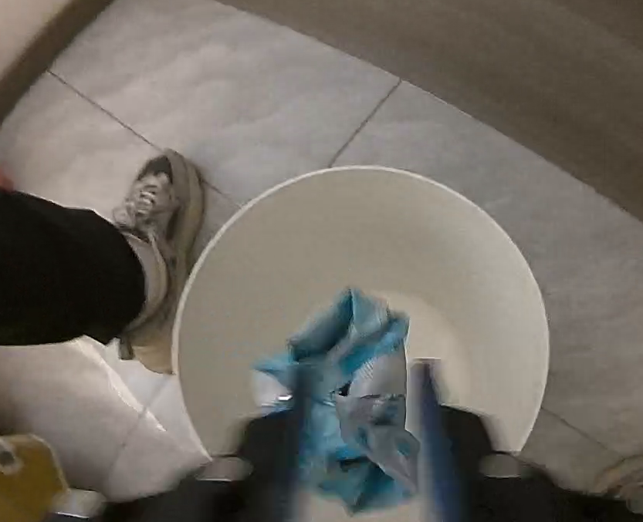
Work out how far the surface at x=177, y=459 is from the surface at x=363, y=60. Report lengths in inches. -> 23 in.
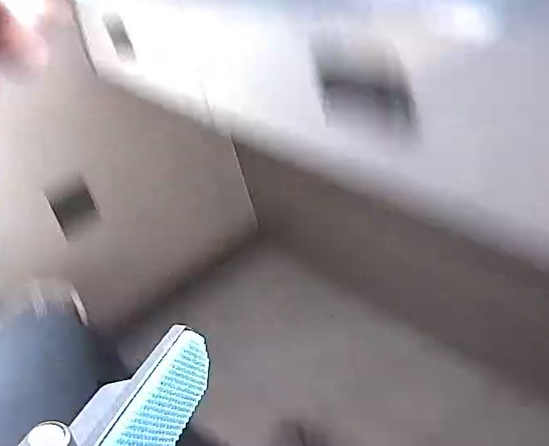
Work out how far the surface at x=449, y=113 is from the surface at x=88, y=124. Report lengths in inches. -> 34 in.
